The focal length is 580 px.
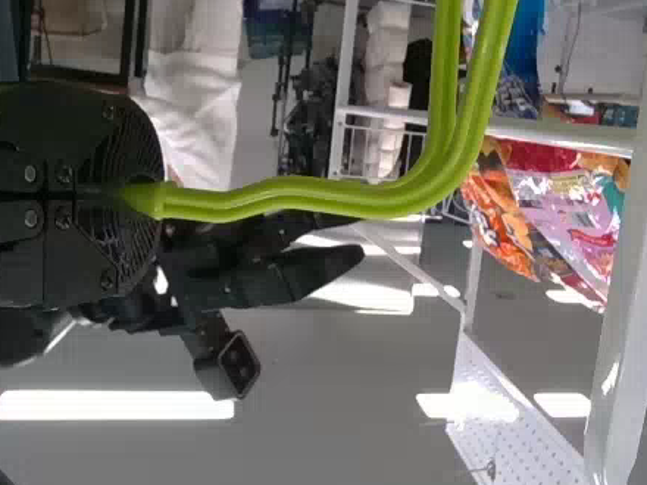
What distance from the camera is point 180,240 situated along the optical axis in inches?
15.31

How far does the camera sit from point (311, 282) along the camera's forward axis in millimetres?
353

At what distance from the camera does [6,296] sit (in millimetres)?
136

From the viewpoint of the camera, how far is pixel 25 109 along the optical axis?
0.442 feet

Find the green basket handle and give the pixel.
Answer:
[316,197]

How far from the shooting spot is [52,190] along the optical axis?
0.471 ft

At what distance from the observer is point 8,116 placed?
0.429ft

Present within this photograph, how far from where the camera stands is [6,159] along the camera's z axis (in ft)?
0.426
